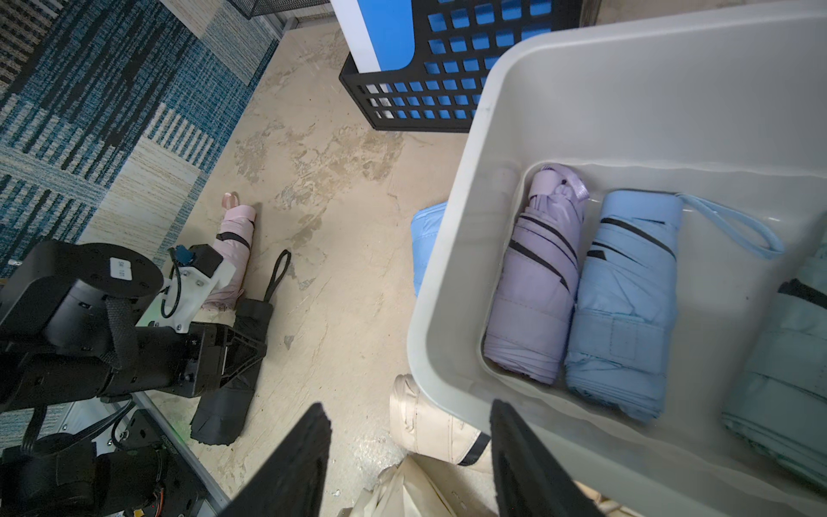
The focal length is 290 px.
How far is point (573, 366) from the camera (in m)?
0.210
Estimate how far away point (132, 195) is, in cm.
55.0
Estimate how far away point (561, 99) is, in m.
0.207
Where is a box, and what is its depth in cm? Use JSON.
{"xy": [448, 250], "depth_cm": 16.5}
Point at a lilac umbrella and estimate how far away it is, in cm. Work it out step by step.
Location: (536, 277)
Edge pixels: (517, 373), (564, 166)
Size in pixels = √((564 - 517)² + (373 - 166)²) = 212 px
Physical size ≈ 16.3 cm
Distance from the camera = focal length · physical size / size in pixels = 290 · 16.3 / 212 = 22.3 cm
